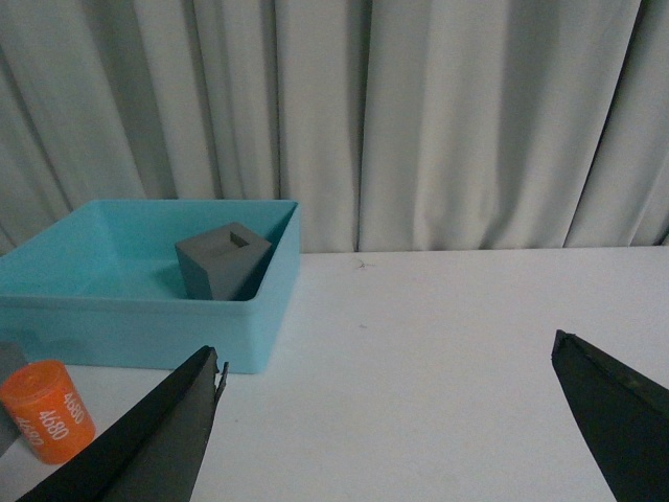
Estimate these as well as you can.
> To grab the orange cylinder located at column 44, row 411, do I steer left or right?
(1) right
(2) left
2
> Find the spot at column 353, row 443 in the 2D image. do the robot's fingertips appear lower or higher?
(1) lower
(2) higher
2
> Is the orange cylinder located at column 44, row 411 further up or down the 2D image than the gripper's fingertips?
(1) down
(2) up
1
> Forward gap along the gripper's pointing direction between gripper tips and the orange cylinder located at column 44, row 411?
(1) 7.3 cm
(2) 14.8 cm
2
